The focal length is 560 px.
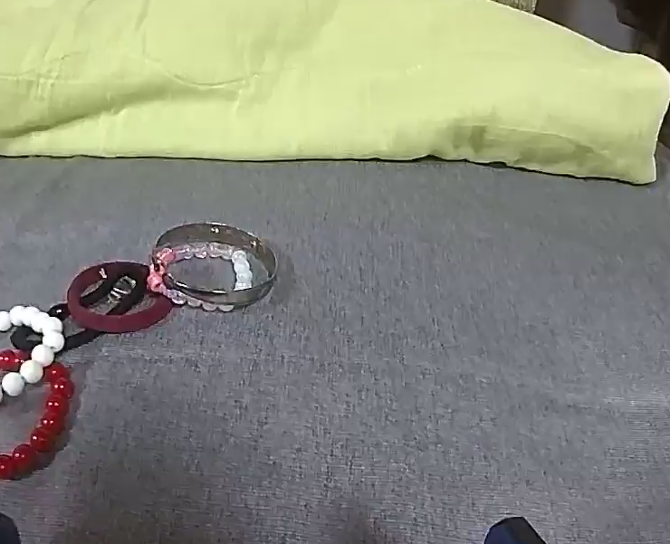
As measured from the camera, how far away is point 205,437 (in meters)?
0.20

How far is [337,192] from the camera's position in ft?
1.15

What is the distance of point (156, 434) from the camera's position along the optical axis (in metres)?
0.20

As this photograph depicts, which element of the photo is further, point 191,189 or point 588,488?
point 191,189

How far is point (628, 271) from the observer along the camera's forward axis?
32.6 centimetres

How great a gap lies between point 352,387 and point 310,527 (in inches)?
2.59

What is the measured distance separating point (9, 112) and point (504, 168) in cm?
37.1

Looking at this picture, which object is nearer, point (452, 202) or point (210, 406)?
point (210, 406)

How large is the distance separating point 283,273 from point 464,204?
142 mm

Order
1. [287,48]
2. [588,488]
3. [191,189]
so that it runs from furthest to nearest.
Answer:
[287,48] > [191,189] > [588,488]

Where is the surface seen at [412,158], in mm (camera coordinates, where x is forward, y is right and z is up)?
(390, 56, 81)

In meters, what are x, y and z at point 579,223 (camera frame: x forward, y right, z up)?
(0.362, 0.171, 0.038)

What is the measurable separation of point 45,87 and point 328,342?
0.928ft

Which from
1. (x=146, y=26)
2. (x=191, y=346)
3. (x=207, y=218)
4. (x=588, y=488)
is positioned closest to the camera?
(x=588, y=488)

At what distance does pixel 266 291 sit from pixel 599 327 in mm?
179

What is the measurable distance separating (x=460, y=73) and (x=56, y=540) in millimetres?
377

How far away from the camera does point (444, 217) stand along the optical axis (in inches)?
13.28

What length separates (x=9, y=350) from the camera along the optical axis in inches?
8.38

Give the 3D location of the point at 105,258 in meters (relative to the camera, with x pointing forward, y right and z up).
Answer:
(0.280, -0.122, 0.009)

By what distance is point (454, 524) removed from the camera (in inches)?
7.10

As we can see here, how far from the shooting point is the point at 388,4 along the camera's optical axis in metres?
0.43

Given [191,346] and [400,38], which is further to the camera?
[400,38]

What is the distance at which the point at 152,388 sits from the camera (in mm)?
213
